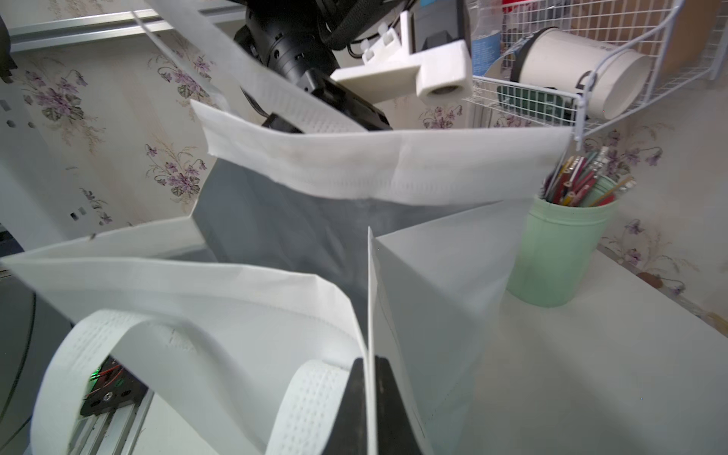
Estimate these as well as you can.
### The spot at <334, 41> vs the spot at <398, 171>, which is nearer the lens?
the spot at <398, 171>

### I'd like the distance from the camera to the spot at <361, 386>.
7.9 centimetres

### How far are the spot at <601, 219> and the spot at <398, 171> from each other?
29.7 centimetres

